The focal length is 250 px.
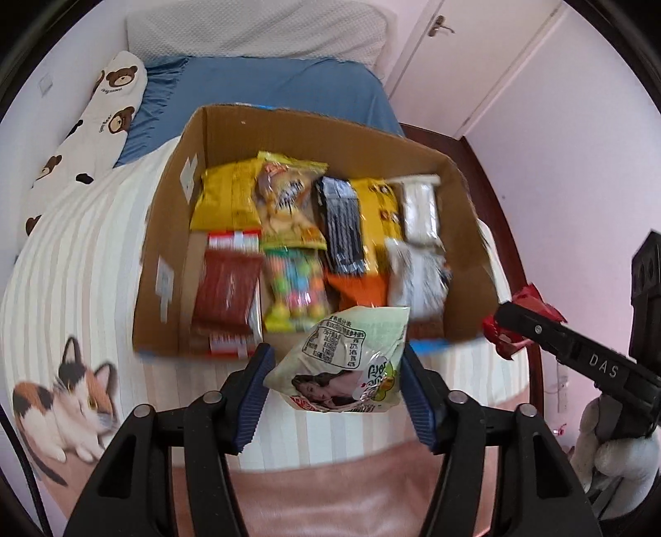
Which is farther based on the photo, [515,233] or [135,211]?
[515,233]

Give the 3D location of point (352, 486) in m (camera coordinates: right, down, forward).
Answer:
(0.032, 0.263, 0.232)

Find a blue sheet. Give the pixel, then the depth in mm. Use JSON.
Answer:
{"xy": [280, 86], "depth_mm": 848}

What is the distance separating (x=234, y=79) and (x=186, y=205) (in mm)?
1025

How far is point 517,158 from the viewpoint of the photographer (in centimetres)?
140.6

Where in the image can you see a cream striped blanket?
(81, 256)

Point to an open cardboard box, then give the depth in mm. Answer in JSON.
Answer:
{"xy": [290, 124], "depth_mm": 236}

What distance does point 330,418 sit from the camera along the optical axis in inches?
9.99

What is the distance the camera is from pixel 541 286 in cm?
134.1

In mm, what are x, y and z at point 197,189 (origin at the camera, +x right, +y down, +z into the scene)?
(-148, -100, 251)

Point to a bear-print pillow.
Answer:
(96, 124)

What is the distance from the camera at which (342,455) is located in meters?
0.244

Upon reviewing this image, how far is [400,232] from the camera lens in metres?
0.295

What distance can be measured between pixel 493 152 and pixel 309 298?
2297 millimetres

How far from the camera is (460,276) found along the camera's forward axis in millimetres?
270

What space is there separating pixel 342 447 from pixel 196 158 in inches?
14.44

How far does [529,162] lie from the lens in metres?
1.306

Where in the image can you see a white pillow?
[257,29]

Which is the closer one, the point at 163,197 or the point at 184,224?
the point at 163,197

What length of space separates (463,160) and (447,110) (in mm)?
494

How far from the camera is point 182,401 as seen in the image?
0.692 ft

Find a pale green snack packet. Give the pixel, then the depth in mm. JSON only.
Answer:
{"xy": [342, 360], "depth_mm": 96}
